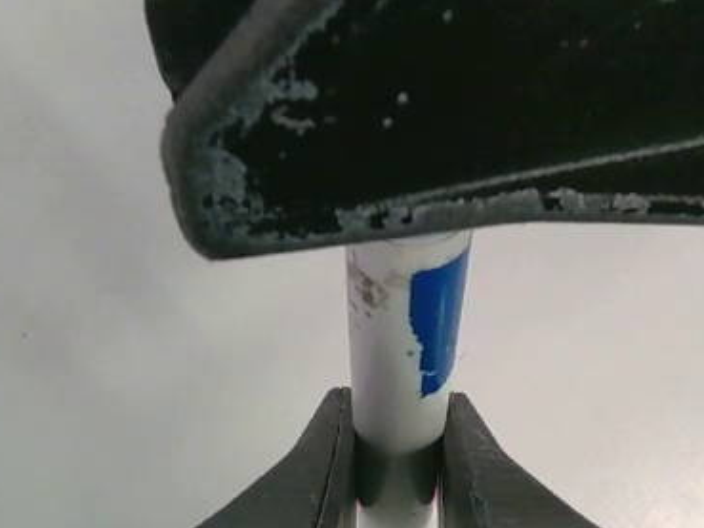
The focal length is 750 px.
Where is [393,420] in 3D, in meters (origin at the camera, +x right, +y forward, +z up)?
(0.006, 0.112, -0.024)

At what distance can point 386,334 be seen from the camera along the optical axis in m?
0.102

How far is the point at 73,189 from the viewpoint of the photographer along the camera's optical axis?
0.292 m

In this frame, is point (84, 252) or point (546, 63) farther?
point (84, 252)

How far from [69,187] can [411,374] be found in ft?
0.734

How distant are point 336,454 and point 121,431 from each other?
0.577 ft

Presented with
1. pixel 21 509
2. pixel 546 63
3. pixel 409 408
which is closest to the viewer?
pixel 546 63

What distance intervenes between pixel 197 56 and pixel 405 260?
3.3 centimetres

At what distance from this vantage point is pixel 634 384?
0.911 ft

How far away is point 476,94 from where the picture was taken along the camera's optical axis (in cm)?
5.9

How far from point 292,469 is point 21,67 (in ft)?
0.870

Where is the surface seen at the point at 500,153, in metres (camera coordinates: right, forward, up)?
(0.012, 0.061, 0.009)

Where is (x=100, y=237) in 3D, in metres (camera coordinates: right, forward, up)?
(-0.094, 0.286, 0.010)

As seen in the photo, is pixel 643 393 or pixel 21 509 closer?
pixel 21 509

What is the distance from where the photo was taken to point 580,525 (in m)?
0.080

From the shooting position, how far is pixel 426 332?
0.101 metres

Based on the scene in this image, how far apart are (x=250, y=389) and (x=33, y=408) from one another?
74 mm

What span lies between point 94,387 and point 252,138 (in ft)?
0.751

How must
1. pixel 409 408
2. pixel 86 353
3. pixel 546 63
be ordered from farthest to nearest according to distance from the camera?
1. pixel 86 353
2. pixel 409 408
3. pixel 546 63

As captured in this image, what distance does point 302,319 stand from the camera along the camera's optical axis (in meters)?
0.279

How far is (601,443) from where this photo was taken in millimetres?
268

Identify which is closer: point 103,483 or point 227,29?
point 227,29

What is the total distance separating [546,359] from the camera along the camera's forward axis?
0.279m
